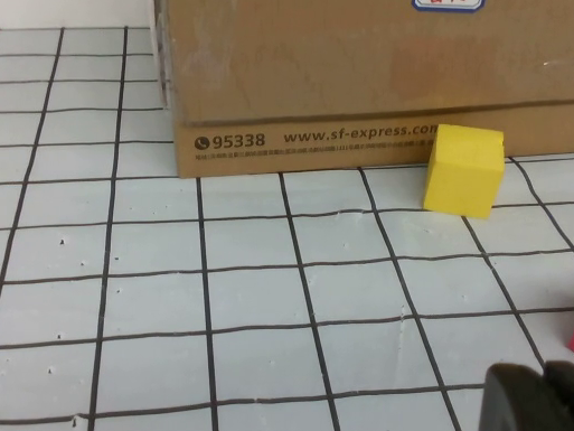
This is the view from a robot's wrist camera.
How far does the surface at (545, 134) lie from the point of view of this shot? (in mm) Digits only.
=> 416
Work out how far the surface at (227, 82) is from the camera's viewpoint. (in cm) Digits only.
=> 35.1
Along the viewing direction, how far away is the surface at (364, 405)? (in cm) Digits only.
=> 27.7
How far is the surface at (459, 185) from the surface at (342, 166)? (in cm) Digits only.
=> 7.2
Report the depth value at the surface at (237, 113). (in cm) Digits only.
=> 36.5
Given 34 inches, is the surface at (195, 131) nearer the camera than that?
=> yes
